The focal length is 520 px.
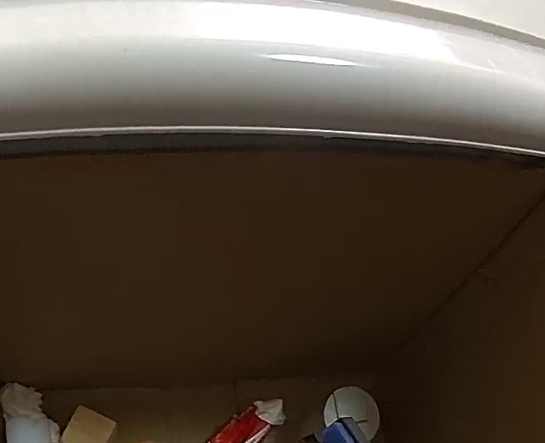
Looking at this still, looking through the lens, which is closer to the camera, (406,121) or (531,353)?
(406,121)

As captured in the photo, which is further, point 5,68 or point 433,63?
point 433,63

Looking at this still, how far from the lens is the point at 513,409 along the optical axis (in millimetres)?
301

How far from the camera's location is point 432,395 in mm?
395

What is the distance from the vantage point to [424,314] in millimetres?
393

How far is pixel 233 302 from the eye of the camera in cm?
31.6

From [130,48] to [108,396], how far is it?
1.108 ft

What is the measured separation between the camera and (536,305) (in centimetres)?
29.1

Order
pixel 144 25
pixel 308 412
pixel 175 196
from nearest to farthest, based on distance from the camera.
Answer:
pixel 144 25 → pixel 175 196 → pixel 308 412

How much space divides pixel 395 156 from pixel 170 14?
0.111m

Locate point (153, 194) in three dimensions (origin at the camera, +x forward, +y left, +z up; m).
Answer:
(0.217, 0.050, 0.012)

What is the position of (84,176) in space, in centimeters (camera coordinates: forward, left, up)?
(19.7, 7.4, 1.9)

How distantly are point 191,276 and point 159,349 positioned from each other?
107 millimetres

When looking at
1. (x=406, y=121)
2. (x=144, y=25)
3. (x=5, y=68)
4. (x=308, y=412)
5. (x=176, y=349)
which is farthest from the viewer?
(x=308, y=412)

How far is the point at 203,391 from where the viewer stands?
434 mm

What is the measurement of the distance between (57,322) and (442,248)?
0.242 metres

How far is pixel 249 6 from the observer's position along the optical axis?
194 mm

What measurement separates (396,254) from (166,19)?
0.628ft

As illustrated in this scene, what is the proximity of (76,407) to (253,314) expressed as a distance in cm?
18.7

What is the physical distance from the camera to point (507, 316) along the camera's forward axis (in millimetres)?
317

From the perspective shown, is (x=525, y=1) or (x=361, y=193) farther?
(x=525, y=1)

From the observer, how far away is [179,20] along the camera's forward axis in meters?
0.174

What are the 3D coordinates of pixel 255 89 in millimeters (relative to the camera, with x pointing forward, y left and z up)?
(168, 4, 43)
